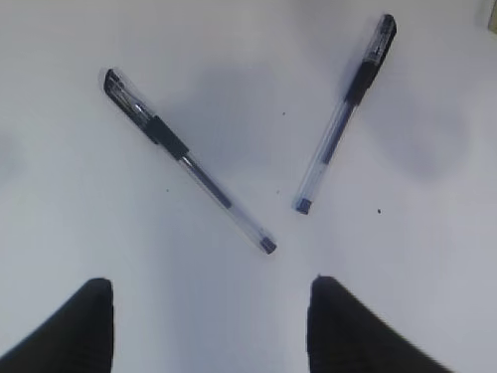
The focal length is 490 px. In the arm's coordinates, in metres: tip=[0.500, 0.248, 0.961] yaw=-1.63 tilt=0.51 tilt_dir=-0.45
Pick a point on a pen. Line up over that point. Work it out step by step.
Pen: pixel (387, 28)
Spot straight below the gripper: (145, 263)
Offset right in the image: about 0.159 m
Offset up in the image: about 0.160 m
Image right, in the arm's axes = (cos(yaw), sin(yaw)) = (cos(-1.63), sin(-1.63)) = (-0.059, -0.998)
Image up, in the arm's axes = (-sin(yaw), cos(yaw)) = (0.998, -0.059)
Move = offset right * image right + offset up * image up = 0.159 * (-0.059, -0.998) + 0.160 * (0.998, -0.059) = (0.150, -0.168) m
New position = tip + move = (0.500, 0.248) + (0.150, -0.168) = (0.650, 0.080) m
Length of the move = sqrt(0.150^2 + (-0.168)^2) = 0.225 m
Lined up before the move (within 0.02 m)? 0.225 >= 0.02, so no
